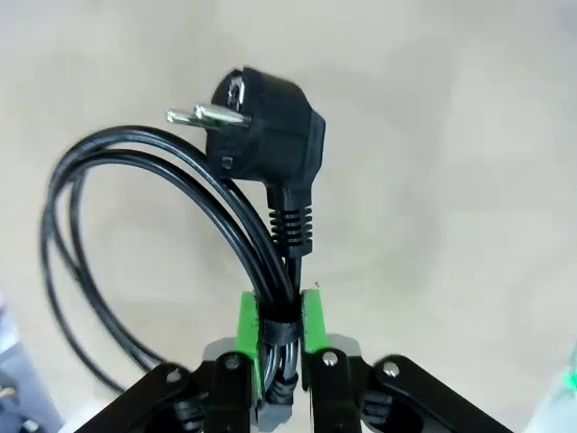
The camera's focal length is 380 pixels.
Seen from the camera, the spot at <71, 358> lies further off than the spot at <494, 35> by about 15.4 centimeters.
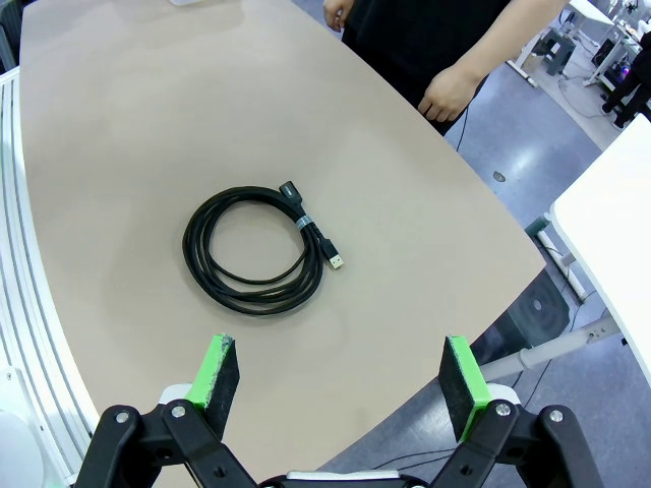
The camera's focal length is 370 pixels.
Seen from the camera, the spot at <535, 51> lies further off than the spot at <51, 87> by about 216.5 centimeters.
